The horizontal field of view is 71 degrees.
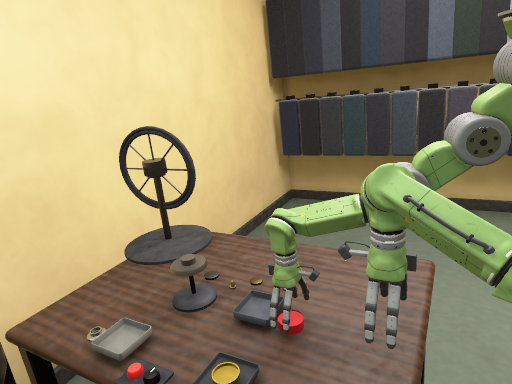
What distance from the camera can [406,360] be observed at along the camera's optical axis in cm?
85.7

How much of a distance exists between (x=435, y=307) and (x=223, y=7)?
110.99 inches

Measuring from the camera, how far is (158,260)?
147.5cm

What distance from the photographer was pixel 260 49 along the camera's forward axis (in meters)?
3.67

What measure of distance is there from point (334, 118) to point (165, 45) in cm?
181.3

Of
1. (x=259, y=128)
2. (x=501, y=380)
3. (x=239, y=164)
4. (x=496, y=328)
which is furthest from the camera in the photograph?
(x=259, y=128)

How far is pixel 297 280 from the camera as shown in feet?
3.08

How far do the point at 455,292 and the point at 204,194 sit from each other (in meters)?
1.95

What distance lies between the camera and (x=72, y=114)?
1921 mm

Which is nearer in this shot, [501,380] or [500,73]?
[500,73]

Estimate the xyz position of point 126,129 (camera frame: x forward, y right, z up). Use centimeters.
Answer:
(223.9, -81.2, 39.2)

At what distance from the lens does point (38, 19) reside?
5.714 ft

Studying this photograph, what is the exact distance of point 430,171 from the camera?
0.77m

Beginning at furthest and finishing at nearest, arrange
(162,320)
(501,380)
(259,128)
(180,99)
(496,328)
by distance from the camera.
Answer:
(259,128), (180,99), (496,328), (501,380), (162,320)

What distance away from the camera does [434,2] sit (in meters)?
2.90

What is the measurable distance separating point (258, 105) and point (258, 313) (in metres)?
2.91

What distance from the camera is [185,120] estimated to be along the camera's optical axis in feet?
8.92

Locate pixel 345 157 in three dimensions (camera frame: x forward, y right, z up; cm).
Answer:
(406.4, 101.8, 39.3)

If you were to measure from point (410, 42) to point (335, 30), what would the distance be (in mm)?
678

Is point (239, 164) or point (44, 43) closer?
point (44, 43)

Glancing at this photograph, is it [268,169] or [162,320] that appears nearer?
[162,320]

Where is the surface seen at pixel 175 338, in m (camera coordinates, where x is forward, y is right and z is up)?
(1.022, -0.230, -0.419)

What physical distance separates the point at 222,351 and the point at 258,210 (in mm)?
2872
